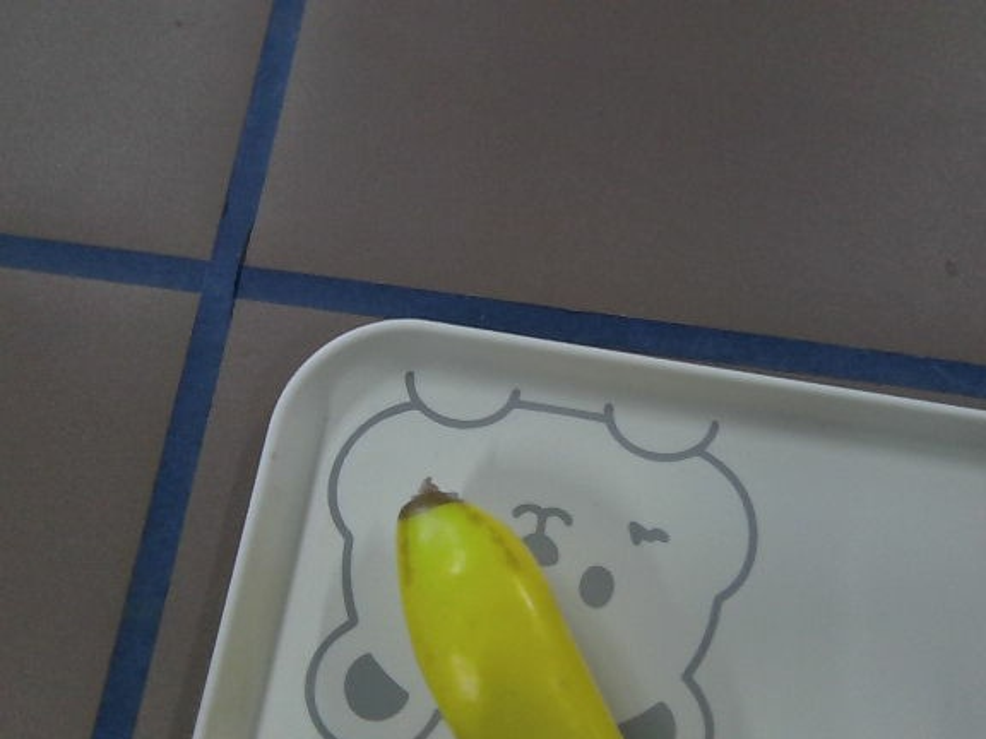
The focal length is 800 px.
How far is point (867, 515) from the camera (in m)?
0.21
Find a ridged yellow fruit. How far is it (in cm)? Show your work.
Pixel: (516, 691)
Edges: (437, 700), (571, 636)
Size in the image = sqrt((571 - 437)**2 + (700 - 636)**2) = 148 px
Physical size ~ 3.2 cm
Distance = focal length * physical size / size in the image = 800 * 3.2 / 148 = 17.3 cm
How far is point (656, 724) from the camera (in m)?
0.20
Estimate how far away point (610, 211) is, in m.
0.23
